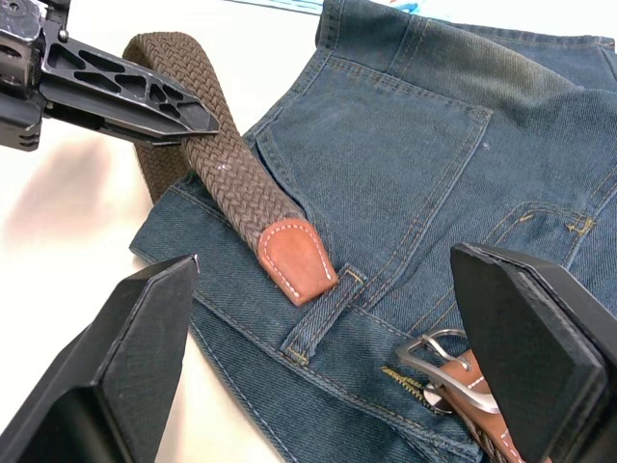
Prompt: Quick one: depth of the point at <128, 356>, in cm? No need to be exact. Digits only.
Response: 6

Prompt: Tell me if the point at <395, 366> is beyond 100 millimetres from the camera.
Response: yes

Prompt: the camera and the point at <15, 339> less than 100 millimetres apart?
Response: no

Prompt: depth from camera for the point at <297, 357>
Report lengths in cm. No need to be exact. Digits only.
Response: 15

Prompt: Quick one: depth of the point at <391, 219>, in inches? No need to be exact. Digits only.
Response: 8

